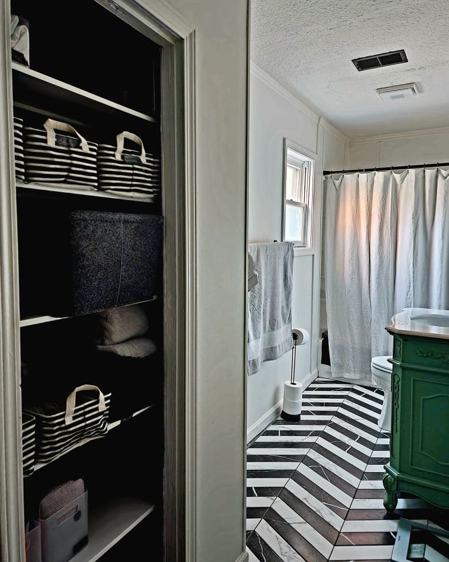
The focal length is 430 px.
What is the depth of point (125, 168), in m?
1.235
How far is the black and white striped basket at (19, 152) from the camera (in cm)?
96.3
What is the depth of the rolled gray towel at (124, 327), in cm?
137.6
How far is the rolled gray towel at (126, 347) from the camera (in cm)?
137.5
